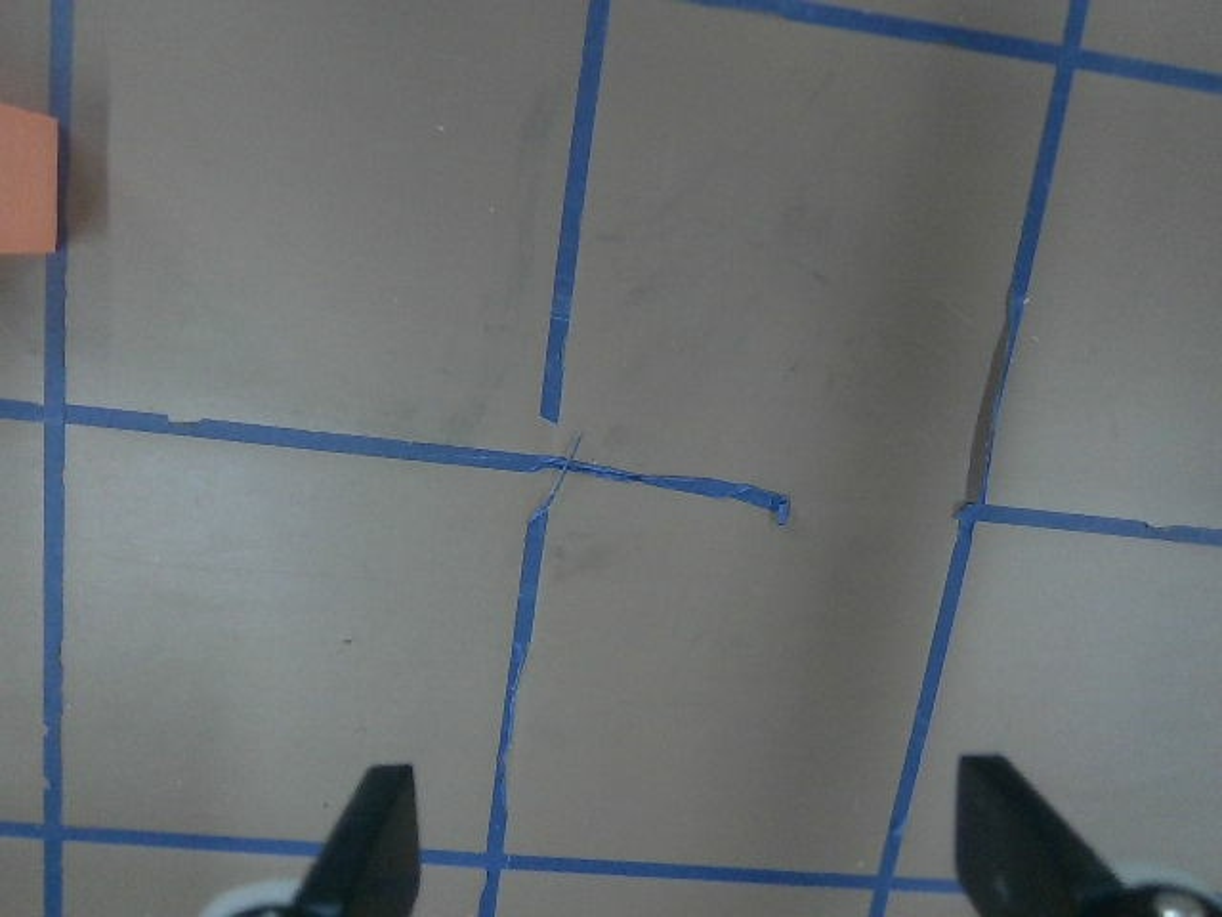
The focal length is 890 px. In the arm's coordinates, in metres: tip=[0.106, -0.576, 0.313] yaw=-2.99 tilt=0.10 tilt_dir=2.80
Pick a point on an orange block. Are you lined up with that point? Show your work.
Orange block: pixel (27, 134)
Going straight down, the gripper lands at: (588, 481)
Gap right in the picture ≈ -0.246 m
Gap up in the picture ≈ 0.170 m
Picture right, in the arm's axes = (cos(yaw), sin(yaw)) = (cos(-2.99), sin(-2.99)) = (-0.989, -0.151)
Picture up, in the arm's axes = (-sin(yaw), cos(yaw)) = (0.151, -0.989)
Move = gap right · picture right + gap up · picture up = -0.246 · (-0.989, -0.151) + 0.170 · (0.151, -0.989) = (0.269, -0.131) m
Target = tip + move = (0.106, -0.576) + (0.269, -0.131) = (0.375, -0.707) m
Distance to move = √(0.269² + (-0.131)²) = 0.299 m
Lined up (within 0.02 m)? 0.299 ≥ 0.02, so no
